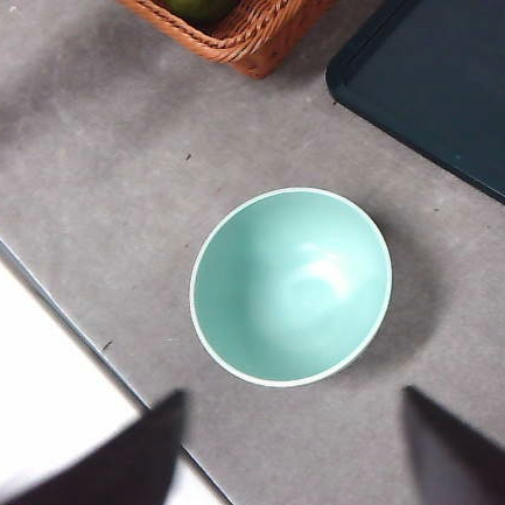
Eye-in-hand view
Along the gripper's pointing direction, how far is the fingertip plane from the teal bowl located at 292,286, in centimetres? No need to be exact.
about 22 centimetres

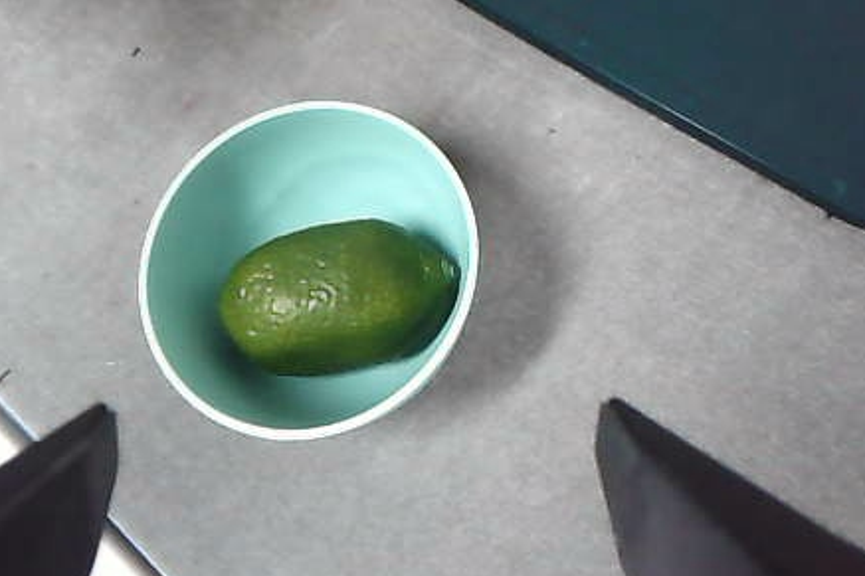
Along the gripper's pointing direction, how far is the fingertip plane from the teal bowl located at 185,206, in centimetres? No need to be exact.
about 20 centimetres

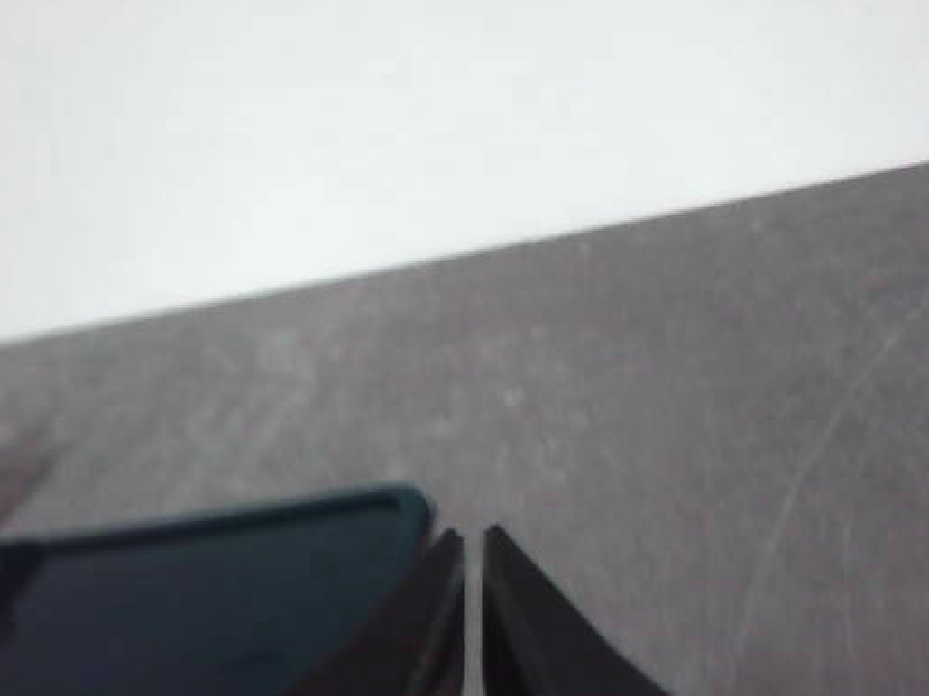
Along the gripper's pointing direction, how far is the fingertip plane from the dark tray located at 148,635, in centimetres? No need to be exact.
about 19 centimetres

